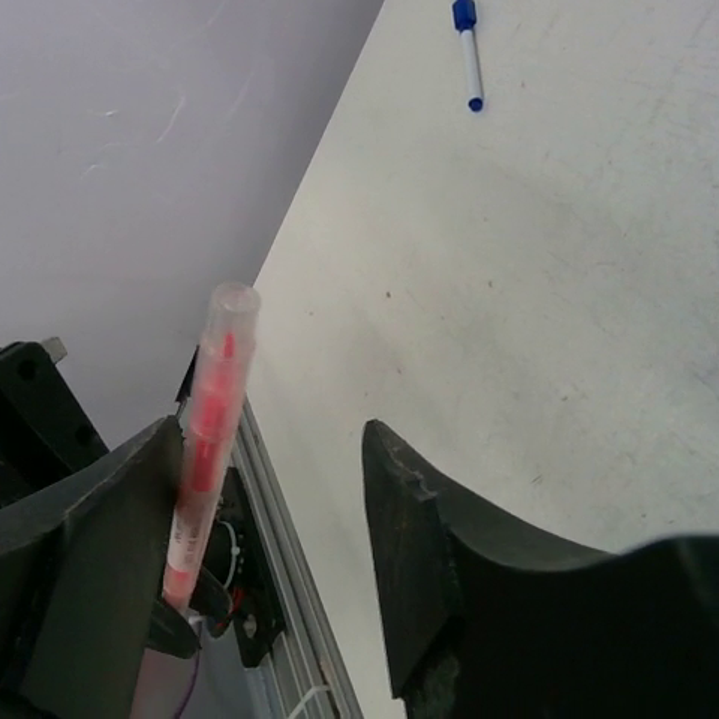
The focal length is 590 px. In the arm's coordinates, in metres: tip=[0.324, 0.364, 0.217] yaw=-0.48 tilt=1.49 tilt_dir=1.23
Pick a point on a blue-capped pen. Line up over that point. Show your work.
Blue-capped pen: at (472, 75)
Going straight down, the gripper lands at: (689, 535)
Offset right in the image: about -0.034 m
Offset up in the image: about 0.330 m
Image right, in the arm's axes = (cos(yaw), sin(yaw)) = (cos(-0.48), sin(-0.48)) = (0.887, -0.462)
Image up, in the arm's axes = (-sin(yaw), cos(yaw)) = (0.462, 0.887)
Move = offset right * image right + offset up * image up = -0.034 * (0.887, -0.462) + 0.330 * (0.462, 0.887) = (0.122, 0.308) m
Target = tip + move = (0.324, 0.364) + (0.122, 0.308) = (0.446, 0.672) m
Length of the move = sqrt(0.122^2 + 0.308^2) = 0.331 m
Lined up before the move (within 0.02 m)? 0.331 >= 0.02, so no
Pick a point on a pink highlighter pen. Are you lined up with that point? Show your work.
Pink highlighter pen: at (226, 348)
Going straight down, the gripper lands at: (689, 535)
Offset right in the image: about 0.025 m, ignoring height (the point only appears left of the landing spot because of the viewpoint)
Offset up in the image: about 0.004 m
Image right, in the arm's axes = (cos(yaw), sin(yaw)) = (cos(-0.48), sin(-0.48)) = (0.887, -0.462)
Image up, in the arm's axes = (-sin(yaw), cos(yaw)) = (0.462, 0.887)
Move = offset right * image right + offset up * image up = 0.025 * (0.887, -0.462) + 0.004 * (0.462, 0.887) = (0.024, -0.008) m
Target = tip + move = (0.324, 0.364) + (0.024, -0.008) = (0.348, 0.356) m
Length of the move = sqrt(0.024^2 + (-0.008)^2) = 0.025 m
Lined up (within 0.02 m)? 0.025 >= 0.02, so no
